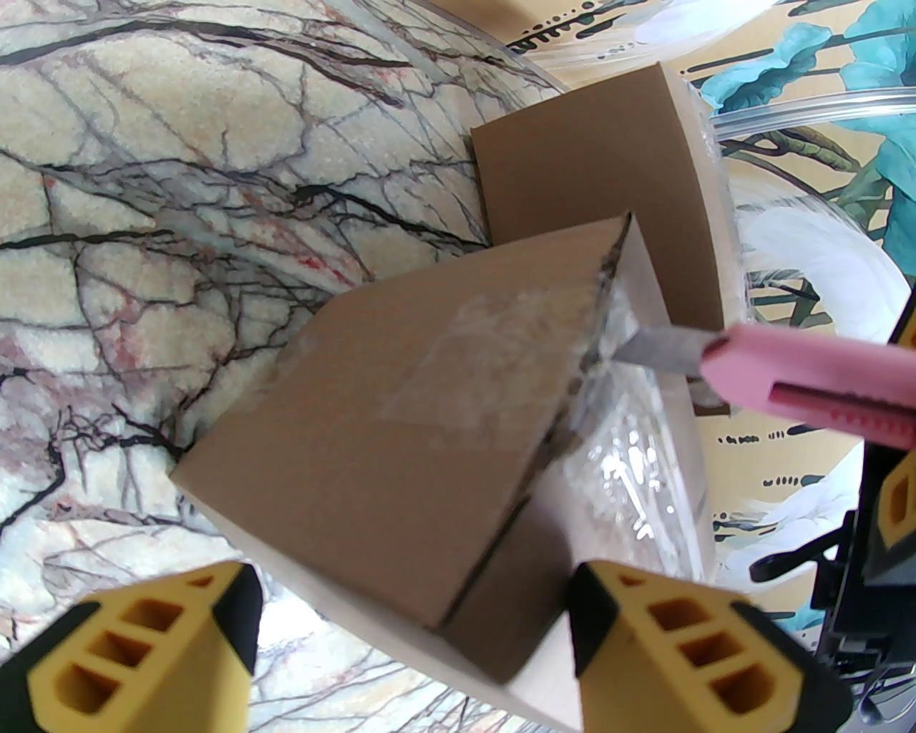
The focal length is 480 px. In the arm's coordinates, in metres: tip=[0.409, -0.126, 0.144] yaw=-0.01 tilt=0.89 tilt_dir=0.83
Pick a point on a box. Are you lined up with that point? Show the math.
Box: at (380, 477)
Going straight down, the gripper lands at: (390, 572)
Error right in the image ~ 0.006 m, after correcting for the viewing angle (in raw pixels, the point is left of the landing spot)
Error up in the image ~ 0.020 m
Image right, in the arm's axes = (cos(yaw), sin(yaw)) = (cos(-0.01), sin(-0.01)) = (1.000, -0.010)
Image up, in the arm's axes = (-sin(yaw), cos(yaw)) = (0.010, 1.000)
Move = error right * image right + error up * image up = 0.006 * (1.000, -0.010) + 0.020 * (0.010, 1.000) = (0.006, 0.020) m
New position = tip + move = (0.409, -0.126) + (0.006, 0.020) = (0.415, -0.106) m
Length of the move = sqrt(0.006**2 + 0.020**2) = 0.021 m
Lined up (within 0.02 m)? 0.021 >= 0.02, so no
